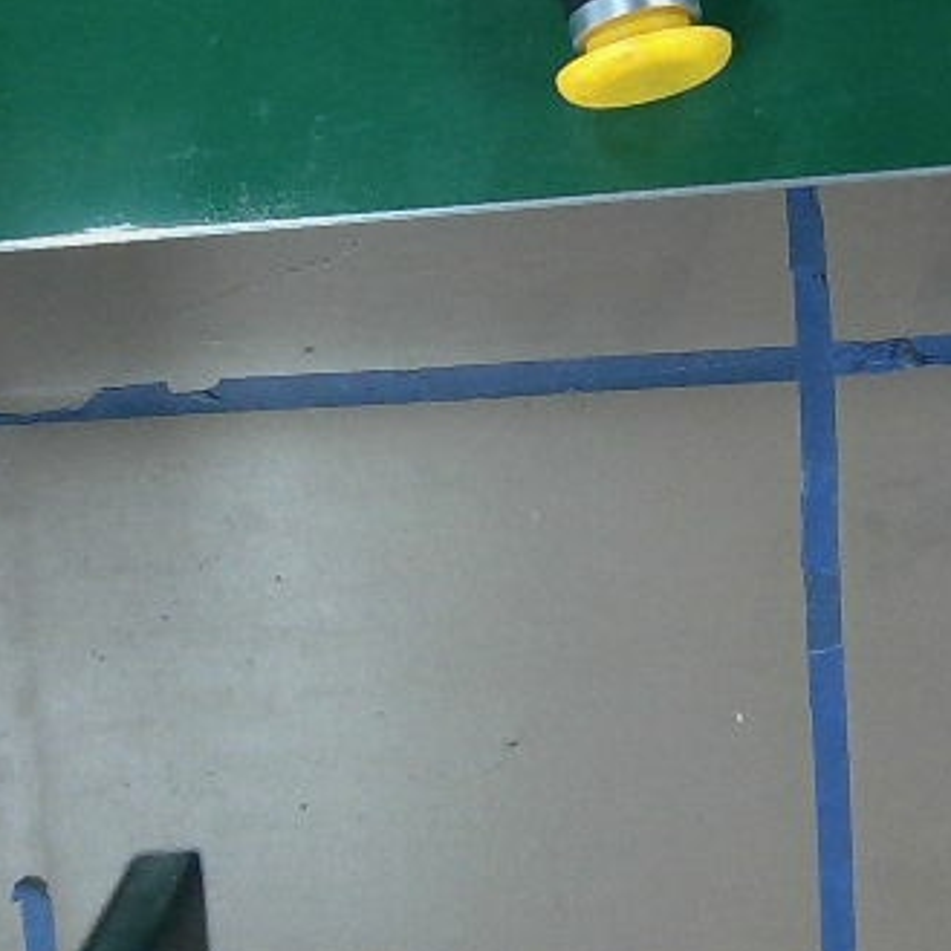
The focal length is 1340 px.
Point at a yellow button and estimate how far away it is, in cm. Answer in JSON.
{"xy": [631, 65], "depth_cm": 28.6}
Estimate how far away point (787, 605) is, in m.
0.389
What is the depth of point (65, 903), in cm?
41.8
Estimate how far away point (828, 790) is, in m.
0.394
